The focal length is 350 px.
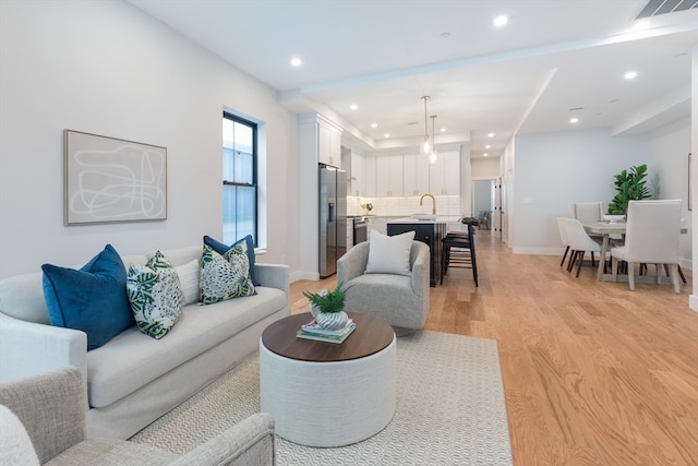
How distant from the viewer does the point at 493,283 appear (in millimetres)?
4922

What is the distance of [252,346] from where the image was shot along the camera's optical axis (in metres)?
2.51

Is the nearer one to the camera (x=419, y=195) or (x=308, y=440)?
(x=308, y=440)

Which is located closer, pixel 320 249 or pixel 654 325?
pixel 654 325

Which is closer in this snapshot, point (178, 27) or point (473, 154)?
point (178, 27)

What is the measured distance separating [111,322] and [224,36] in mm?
2840

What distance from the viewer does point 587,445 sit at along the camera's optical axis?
1586 millimetres

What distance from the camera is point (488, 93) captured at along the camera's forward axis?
501 centimetres

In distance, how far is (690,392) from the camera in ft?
6.66

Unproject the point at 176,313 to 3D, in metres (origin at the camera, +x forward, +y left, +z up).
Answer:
(2.04, 1.02, -0.48)

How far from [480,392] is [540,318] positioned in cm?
176

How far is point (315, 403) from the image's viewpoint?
156 centimetres

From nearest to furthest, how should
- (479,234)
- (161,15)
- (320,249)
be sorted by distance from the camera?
(161,15) < (320,249) < (479,234)

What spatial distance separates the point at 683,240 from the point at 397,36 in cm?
607

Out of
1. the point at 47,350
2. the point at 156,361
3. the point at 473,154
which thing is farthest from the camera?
the point at 473,154

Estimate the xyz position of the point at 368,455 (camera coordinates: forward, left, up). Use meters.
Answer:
(1.52, -0.08, -0.98)

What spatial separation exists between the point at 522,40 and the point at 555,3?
2.05ft

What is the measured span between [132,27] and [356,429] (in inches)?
133

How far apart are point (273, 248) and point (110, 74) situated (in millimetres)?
2700

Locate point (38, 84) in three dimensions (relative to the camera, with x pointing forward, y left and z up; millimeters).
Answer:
(2215, 1991, 952)

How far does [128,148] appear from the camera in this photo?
9.03 ft

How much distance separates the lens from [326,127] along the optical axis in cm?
564

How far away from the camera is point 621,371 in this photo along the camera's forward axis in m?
2.29
